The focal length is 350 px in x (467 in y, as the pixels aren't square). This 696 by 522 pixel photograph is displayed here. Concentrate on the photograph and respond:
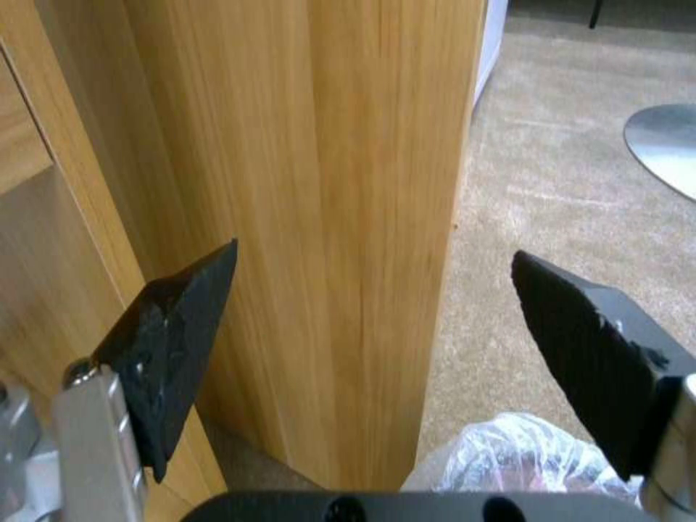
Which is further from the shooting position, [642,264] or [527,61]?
[527,61]

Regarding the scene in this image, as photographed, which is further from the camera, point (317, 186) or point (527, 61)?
point (527, 61)

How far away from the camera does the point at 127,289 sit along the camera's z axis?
0.196 m

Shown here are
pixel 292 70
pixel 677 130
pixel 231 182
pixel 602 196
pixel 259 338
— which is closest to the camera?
pixel 292 70

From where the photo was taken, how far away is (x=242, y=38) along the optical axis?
224 mm

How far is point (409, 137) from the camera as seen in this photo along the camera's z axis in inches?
8.14

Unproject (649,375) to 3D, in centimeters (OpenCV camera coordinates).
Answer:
(6.3, 1.7, 7.2)

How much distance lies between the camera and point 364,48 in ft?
0.634

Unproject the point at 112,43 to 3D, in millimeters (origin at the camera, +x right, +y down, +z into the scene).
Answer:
(-185, -131, 277)

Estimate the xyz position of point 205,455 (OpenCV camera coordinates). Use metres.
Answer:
(-0.121, 0.124, 0.303)

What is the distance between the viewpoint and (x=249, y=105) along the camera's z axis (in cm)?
24.7

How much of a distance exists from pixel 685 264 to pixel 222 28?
92.0 cm

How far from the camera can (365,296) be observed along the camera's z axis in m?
0.281

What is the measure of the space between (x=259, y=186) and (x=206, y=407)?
0.346 meters

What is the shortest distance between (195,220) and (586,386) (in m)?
0.321

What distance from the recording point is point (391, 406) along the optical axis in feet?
1.064

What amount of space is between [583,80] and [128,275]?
1.593m

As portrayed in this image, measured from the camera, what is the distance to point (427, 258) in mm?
243

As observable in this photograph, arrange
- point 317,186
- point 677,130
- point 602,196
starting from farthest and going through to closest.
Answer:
point 677,130 → point 602,196 → point 317,186

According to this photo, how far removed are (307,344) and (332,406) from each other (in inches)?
2.47

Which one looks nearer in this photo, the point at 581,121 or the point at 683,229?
the point at 683,229

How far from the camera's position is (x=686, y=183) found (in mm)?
853

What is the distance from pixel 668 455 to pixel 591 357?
0.020 m
